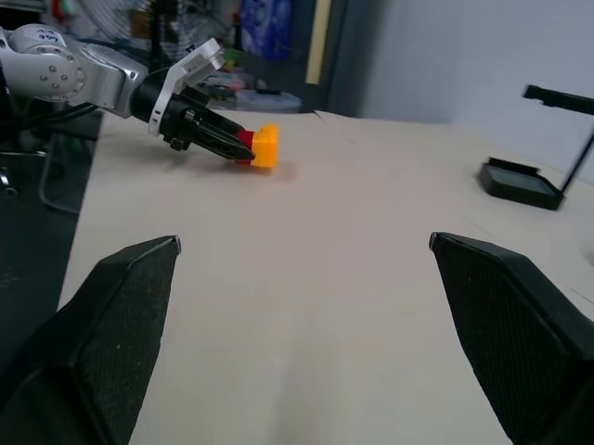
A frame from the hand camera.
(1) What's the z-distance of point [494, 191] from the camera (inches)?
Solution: 19.5 inches
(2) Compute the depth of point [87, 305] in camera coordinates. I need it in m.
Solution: 0.062 metres
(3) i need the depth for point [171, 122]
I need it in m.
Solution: 0.396 metres
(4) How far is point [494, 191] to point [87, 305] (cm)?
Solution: 53.5 centimetres
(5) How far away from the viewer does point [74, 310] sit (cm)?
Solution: 6.1 centimetres
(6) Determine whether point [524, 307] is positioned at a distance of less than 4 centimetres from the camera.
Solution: no
